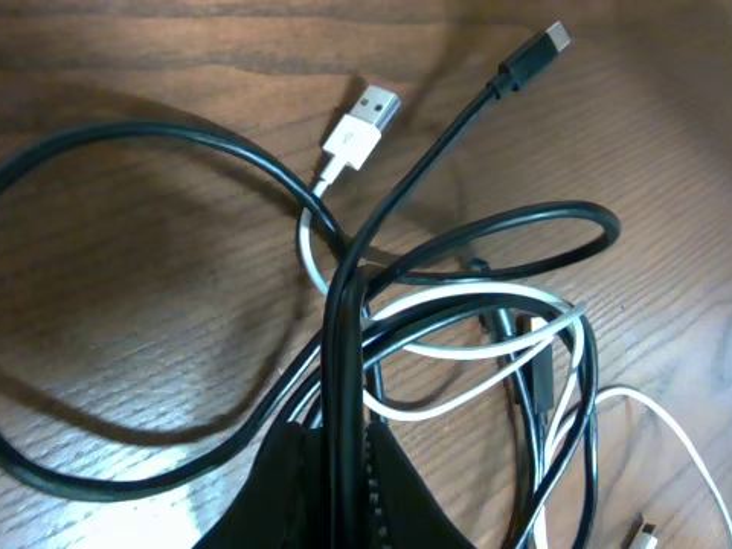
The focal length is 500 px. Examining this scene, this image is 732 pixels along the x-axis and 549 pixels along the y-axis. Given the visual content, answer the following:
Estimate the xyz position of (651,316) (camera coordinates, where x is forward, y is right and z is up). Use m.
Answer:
(0.274, 0.153, -0.022)

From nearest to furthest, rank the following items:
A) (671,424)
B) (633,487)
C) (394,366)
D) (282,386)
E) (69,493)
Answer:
(69,493) < (282,386) < (394,366) < (633,487) < (671,424)

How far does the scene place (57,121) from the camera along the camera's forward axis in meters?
0.12

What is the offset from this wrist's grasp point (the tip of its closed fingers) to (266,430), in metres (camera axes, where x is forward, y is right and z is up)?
(0.056, -0.024, -0.014)

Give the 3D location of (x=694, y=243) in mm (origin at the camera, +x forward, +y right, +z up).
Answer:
(299, 191, 18)

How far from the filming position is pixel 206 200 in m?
0.14

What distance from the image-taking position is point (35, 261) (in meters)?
0.12

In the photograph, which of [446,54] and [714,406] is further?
[714,406]

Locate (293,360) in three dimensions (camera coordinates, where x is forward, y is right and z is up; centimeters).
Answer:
(15.1, -2.2, -2.6)

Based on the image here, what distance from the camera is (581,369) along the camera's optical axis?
0.21 metres

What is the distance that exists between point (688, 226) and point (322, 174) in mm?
241

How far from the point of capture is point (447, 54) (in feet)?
0.62

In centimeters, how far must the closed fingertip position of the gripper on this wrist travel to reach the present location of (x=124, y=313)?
7.1

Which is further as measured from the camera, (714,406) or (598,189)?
(714,406)

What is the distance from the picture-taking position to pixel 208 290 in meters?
0.14

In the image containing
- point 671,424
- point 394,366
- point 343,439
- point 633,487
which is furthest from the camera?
point 671,424

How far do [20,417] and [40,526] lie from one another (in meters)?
0.03

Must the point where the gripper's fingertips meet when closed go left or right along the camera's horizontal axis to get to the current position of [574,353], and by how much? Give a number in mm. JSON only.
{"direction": "right", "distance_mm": 89}

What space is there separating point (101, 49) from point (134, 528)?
12.8 centimetres

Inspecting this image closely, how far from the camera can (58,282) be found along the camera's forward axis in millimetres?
119

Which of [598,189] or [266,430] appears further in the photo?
[598,189]

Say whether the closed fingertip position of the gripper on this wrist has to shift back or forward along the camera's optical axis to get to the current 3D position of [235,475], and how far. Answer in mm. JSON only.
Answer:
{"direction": "forward", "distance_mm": 51}

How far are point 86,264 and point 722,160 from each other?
0.35m

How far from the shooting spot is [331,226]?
0.16 m

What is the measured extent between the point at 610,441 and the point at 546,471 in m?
0.06

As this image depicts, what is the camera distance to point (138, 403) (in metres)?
0.13
